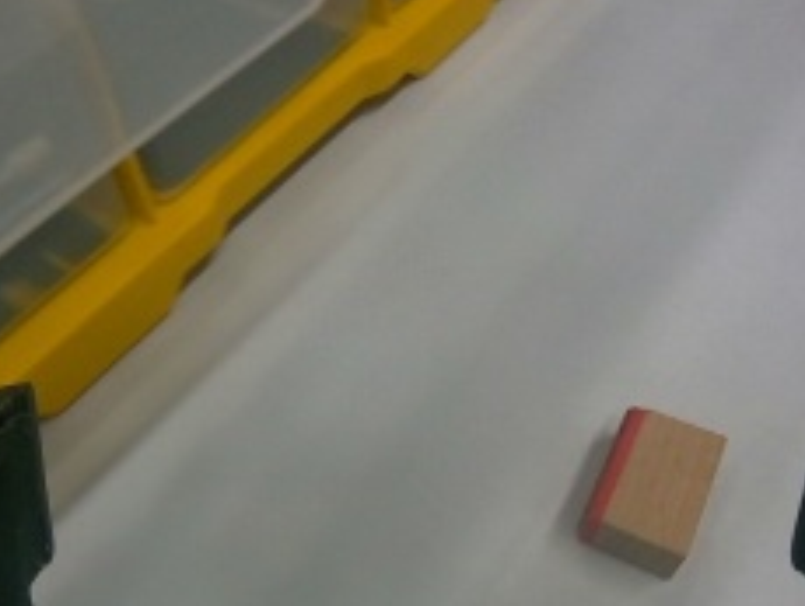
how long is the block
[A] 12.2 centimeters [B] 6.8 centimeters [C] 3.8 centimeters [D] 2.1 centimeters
C
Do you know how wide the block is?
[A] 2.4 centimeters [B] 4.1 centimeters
A
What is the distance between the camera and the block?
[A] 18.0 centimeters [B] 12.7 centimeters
A
